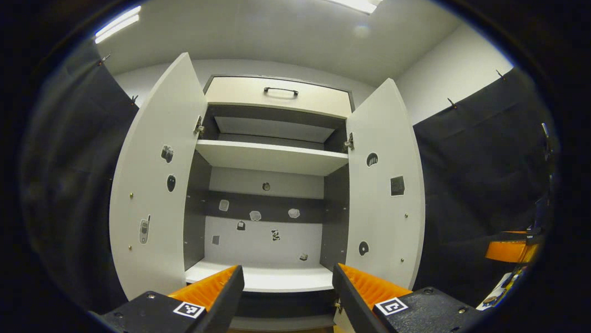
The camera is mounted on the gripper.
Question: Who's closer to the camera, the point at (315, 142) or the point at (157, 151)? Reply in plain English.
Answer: Between the point at (315, 142) and the point at (157, 151), the one that comes first in depth is the point at (157, 151).

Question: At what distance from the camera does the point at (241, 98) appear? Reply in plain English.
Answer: The distance between the lens and the point at (241, 98) is 50.2 cm.

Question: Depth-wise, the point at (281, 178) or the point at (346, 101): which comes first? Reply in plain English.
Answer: In the depth comparison of the point at (281, 178) and the point at (346, 101), the closer one is the point at (346, 101).

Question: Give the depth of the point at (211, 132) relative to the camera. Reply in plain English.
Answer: In camera coordinates, the point at (211, 132) has a depth of 60.7 cm.

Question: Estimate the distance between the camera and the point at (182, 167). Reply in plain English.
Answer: The estimated depth of the point at (182, 167) from the camera is 38.7 cm.

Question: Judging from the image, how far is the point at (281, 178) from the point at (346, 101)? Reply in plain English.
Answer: From the point at (281, 178) to the point at (346, 101) it is 44.9 cm.

